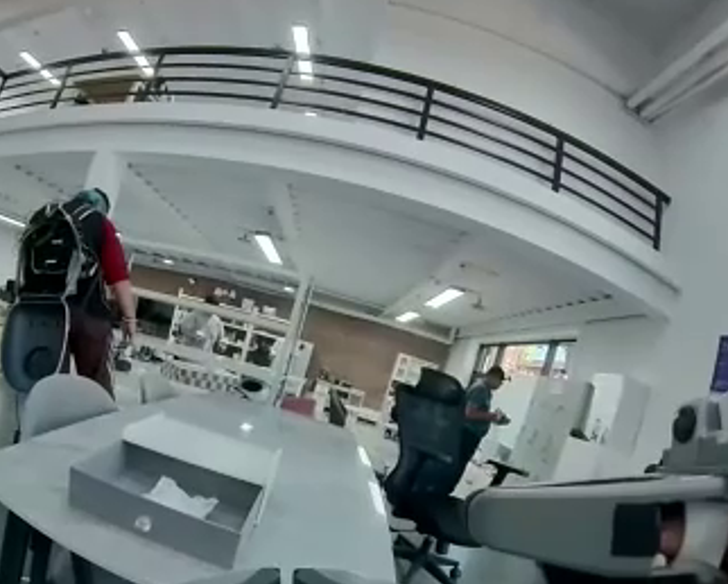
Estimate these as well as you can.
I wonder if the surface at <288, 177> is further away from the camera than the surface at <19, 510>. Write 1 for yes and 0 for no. 1
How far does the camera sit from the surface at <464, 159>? 285 centimeters.
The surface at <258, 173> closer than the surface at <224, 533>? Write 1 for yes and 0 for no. 0
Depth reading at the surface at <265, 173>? 292 centimeters.
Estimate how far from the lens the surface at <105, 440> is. 48 centimeters.
